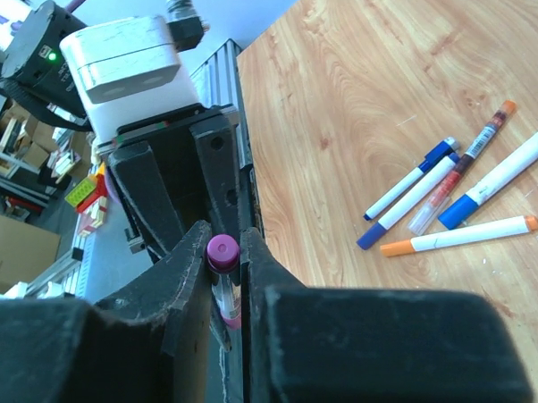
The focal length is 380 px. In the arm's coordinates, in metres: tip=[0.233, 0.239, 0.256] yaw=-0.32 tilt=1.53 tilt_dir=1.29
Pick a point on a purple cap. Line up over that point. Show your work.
Purple cap: pixel (223, 250)
Spot straight below the gripper: (444, 348)
Error right in the image ≈ 0.019 m (measured in the arm's xy plane; from this camera angle, the point appears left of the landing spot)
Error up in the image ≈ -0.021 m (measured in the arm's xy plane; from this camera angle, the point appears above the landing spot)
Image right, in the arm's axes = (cos(yaw), sin(yaw)) = (cos(-0.32), sin(-0.32)) = (0.949, -0.315)
Image up, in the arm's axes = (-sin(yaw), cos(yaw)) = (0.315, 0.949)
Move = error right * image right + error up * image up = 0.019 * (0.949, -0.315) + (-0.021) * (0.315, 0.949) = (0.011, -0.026) m
New position = tip + move = (0.233, 0.239) + (0.011, -0.026) = (0.244, 0.213) m
Distance to move = sqrt(0.011^2 + (-0.026)^2) = 0.028 m
Lined up to begin with (within 0.02 m)? 0.028 >= 0.02, so no
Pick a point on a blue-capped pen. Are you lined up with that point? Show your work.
Blue-capped pen: pixel (448, 146)
Spot straight below the gripper: (444, 348)
Error right in the image ≈ 0.059 m
Error up in the image ≈ 0.165 m
Image right, in the arm's axes = (cos(yaw), sin(yaw)) = (cos(-0.32), sin(-0.32)) = (0.949, -0.315)
Image up, in the arm's axes = (-sin(yaw), cos(yaw)) = (0.315, 0.949)
Move = error right * image right + error up * image up = 0.059 * (0.949, -0.315) + 0.165 * (0.315, 0.949) = (0.108, 0.138) m
New position = tip + move = (0.233, 0.239) + (0.108, 0.138) = (0.341, 0.377) m
Distance to move = sqrt(0.108^2 + 0.138^2) = 0.175 m
Lined up (within 0.02 m)? 0.175 >= 0.02, so no
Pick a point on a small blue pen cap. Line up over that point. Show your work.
Small blue pen cap: pixel (463, 206)
Spot straight below the gripper: (444, 348)
Error right in the image ≈ 0.052 m
Error up in the image ≈ 0.100 m
Image right, in the arm's axes = (cos(yaw), sin(yaw)) = (cos(-0.32), sin(-0.32)) = (0.949, -0.315)
Image up, in the arm's axes = (-sin(yaw), cos(yaw)) = (0.315, 0.949)
Move = error right * image right + error up * image up = 0.052 * (0.949, -0.315) + 0.100 * (0.315, 0.949) = (0.081, 0.079) m
New position = tip + move = (0.233, 0.239) + (0.081, 0.079) = (0.314, 0.318) m
Distance to move = sqrt(0.081^2 + 0.079^2) = 0.113 m
Lined up to begin with (within 0.02 m)? 0.113 >= 0.02, so no
